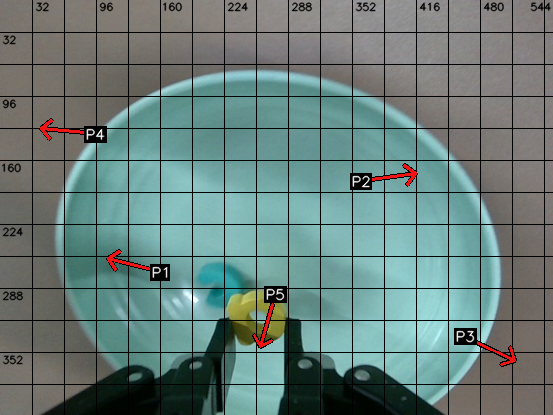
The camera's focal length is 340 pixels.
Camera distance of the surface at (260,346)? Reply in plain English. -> Maybe 0.191 m.
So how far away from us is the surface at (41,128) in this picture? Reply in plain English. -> I'd say 0.160 m.
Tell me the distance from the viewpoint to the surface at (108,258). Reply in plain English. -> 0.170 m.
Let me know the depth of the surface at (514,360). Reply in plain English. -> It's 0.181 m away.
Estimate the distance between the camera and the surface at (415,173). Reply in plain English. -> About 0.135 m.
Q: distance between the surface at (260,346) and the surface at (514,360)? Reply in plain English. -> It comes to 0.139 m.
